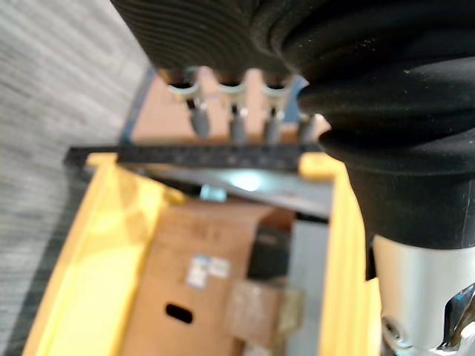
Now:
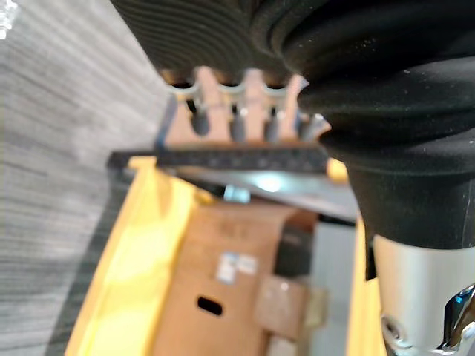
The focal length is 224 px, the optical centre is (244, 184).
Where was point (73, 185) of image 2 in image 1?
[25, 184]
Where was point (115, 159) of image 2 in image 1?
[73, 156]
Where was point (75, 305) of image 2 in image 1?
[30, 316]
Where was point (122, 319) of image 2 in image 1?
[80, 332]
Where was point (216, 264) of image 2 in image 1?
[186, 268]
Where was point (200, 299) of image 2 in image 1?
[168, 306]
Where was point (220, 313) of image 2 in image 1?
[189, 321]
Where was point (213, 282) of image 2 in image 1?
[183, 287]
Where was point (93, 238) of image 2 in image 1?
[49, 242]
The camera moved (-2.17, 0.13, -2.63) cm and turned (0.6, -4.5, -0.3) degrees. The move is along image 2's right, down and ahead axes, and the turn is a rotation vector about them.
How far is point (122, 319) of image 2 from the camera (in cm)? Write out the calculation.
Same point in image 1: (80, 332)
Lens distortion: small
Without the rotation = (80, 332) rotated by (-0.6, 4.5, 0.3) degrees = (104, 327)
Shift in x = 104 - 122 = -18 px
Pixels from centre = 104 - 244 = -140 px
Depth = (focal length * move right - pixels from centre * move ahead) / shift = (224 * (-2.17) - (-140) * (-2.63)) / (-18) = (-486.08 - 368.2) / (-18) = -854.28 / (-18) = 47.5 cm
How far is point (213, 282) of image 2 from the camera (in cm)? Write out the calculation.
Same point in image 1: (183, 287)
Lens distortion: small
Without the rotation = (183, 287) rotated by (-0.6, 4.5, 0.3) degrees = (201, 288)
Shift in x = 201 - 213 = -12 px
Pixels from centre = 201 - 244 = -43 px
Depth = (focal length * move right - pixels from centre * move ahead) / shift = (224 * (-2.17) - (-43) * (-2.63)) / (-12) = (-486.08 - 113.09) / (-12) = -599.17 / (-12) = 49.9 cm
